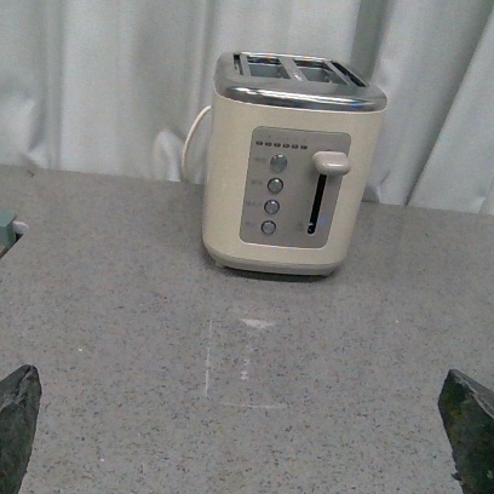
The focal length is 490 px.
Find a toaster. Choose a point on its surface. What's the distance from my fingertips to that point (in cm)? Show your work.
Where the fingertips would meet: pixel (239, 382), depth: about 10.2 cm
Toaster: pixel (297, 120), depth: about 40.2 cm
Ahead = object depth - fingertip depth = 40.2 - 10.2 = 30.0 cm
Right of the fingertips: about 7.9 cm
Down from the fingertips: about -16.4 cm
Total distance = sqrt(ahead^2 + right^2 + down^2) = sqrt(30.0^2 + 7.9^2 + (-16.4)^2) = 35.1 cm
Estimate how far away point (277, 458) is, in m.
0.313
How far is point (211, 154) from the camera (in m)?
0.457
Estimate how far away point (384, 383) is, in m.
0.380
